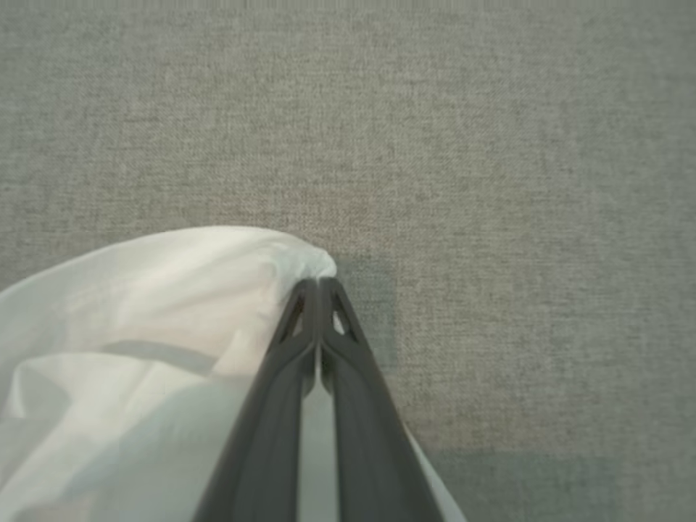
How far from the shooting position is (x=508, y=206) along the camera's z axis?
0.121m

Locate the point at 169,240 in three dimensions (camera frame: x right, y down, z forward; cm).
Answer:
(-5.3, -0.6, 10.1)

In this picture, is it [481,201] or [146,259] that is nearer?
[146,259]

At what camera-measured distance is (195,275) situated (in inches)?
3.91

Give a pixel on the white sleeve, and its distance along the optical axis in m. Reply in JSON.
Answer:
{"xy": [130, 327], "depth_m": 0.097}

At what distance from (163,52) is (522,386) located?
16.0cm

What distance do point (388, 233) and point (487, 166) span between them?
4.1 centimetres

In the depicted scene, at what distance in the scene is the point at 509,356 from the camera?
112 mm

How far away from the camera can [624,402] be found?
11.6 centimetres

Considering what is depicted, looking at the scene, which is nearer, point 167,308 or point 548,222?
point 167,308

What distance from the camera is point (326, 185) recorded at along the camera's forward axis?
0.373ft

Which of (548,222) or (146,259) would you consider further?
(548,222)

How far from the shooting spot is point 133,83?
0.370 ft

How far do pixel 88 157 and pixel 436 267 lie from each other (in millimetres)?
116

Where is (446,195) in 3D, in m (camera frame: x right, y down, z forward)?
(0.031, -0.021, 0.118)

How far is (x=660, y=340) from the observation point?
4.76 inches

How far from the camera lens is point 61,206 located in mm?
101

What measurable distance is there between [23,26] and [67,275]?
9.9cm
